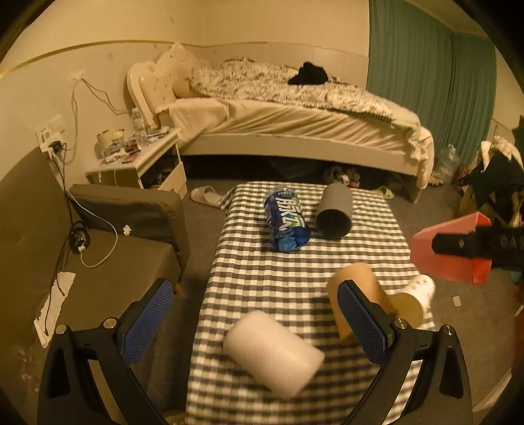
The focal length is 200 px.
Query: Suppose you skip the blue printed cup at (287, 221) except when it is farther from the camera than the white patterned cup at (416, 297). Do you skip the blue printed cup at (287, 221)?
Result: no
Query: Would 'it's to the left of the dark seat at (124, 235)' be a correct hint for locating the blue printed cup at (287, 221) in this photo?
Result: no
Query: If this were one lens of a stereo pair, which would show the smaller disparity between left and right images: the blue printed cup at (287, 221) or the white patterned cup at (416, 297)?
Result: the blue printed cup
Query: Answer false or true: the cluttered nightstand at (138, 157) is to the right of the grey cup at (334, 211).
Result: false
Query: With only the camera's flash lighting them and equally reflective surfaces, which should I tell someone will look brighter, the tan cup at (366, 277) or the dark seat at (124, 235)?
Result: the tan cup
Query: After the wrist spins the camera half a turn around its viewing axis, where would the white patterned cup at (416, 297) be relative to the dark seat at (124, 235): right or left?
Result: left
